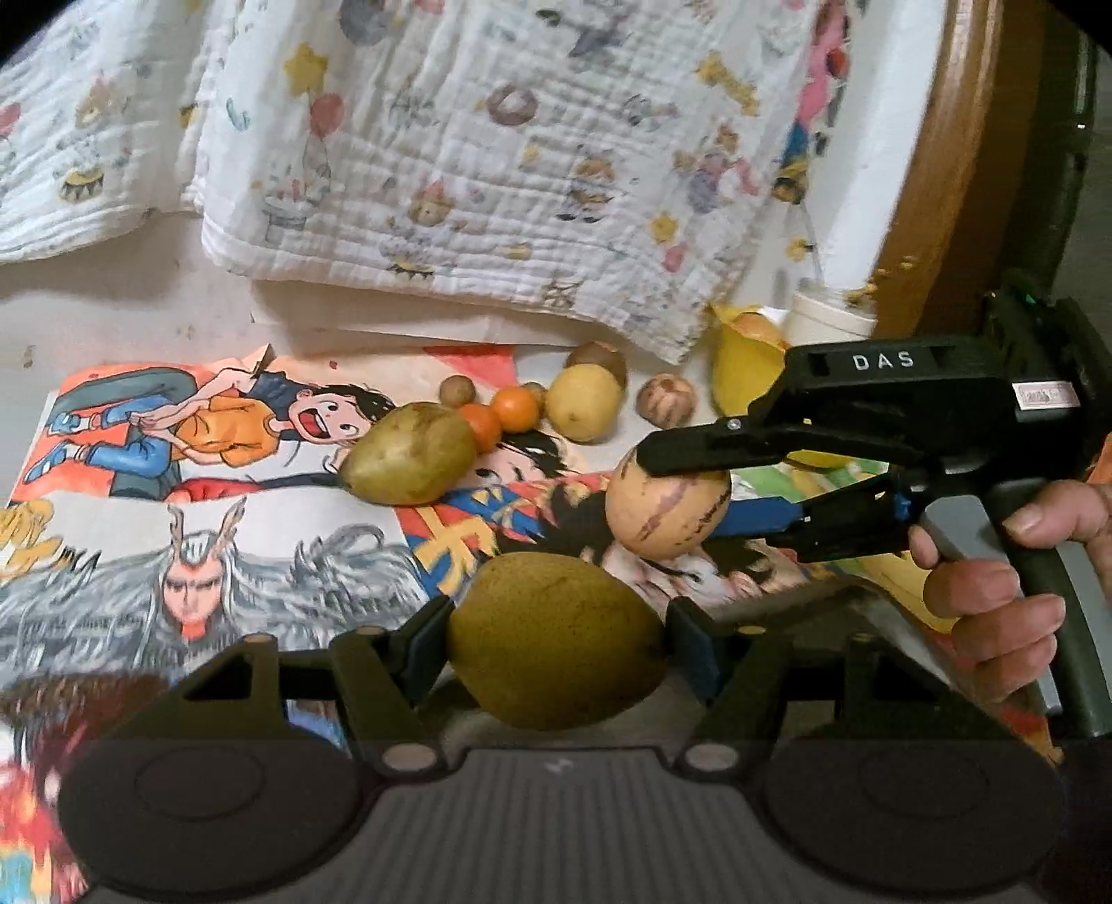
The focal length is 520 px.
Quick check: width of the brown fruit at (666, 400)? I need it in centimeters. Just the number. 4.9
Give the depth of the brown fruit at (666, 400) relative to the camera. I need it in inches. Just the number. 16.7
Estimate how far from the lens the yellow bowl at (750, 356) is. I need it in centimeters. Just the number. 41.4
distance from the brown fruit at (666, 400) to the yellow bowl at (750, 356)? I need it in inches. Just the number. 3.4
